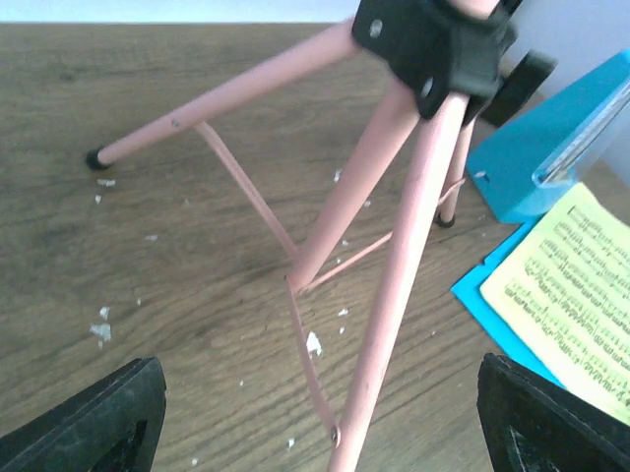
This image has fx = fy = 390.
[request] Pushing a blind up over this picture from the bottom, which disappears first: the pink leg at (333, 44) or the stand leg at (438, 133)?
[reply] the stand leg
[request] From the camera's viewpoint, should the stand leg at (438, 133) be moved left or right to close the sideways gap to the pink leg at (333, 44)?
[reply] left
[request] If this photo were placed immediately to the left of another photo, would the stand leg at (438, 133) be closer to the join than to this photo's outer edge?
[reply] yes
